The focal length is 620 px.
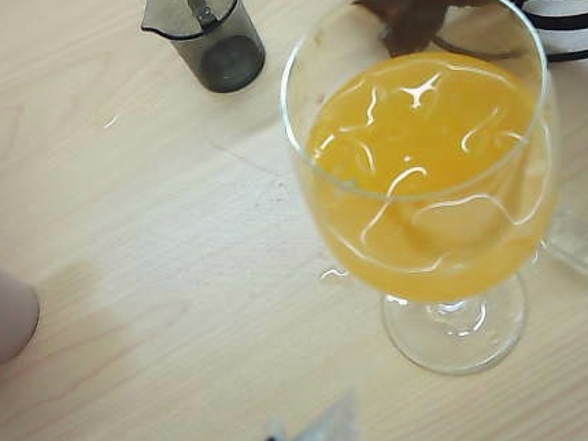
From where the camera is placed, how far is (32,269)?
41.0 centimetres

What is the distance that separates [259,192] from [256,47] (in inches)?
3.89

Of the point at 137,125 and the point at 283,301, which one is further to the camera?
the point at 137,125

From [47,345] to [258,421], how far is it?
0.463 ft

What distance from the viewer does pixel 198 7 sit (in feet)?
1.286

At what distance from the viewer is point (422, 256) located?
6.62 inches

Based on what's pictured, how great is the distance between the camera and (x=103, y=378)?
36.6 cm

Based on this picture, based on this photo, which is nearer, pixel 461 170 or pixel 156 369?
pixel 461 170

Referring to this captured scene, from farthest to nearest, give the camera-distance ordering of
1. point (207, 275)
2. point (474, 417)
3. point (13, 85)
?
point (13, 85)
point (207, 275)
point (474, 417)

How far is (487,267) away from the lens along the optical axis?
0.172m

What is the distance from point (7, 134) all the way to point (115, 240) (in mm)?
132

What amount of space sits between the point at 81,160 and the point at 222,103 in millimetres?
103

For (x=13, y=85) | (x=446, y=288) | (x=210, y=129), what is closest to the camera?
(x=446, y=288)

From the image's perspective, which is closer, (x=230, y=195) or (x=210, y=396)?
(x=210, y=396)

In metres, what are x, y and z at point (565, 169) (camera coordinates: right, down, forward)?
(0.151, -0.029, 0.337)

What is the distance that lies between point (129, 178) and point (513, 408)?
0.272 meters

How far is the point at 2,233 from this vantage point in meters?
0.427

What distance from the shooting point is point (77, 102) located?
0.456 meters

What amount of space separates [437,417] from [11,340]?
24.5 cm

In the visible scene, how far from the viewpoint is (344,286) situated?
0.347 metres

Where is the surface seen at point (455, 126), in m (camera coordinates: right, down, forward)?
(0.047, -0.028, 0.179)

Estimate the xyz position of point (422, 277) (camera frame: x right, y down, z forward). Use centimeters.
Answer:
(3.6, 1.6, 17.3)

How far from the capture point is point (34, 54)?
1.597 ft
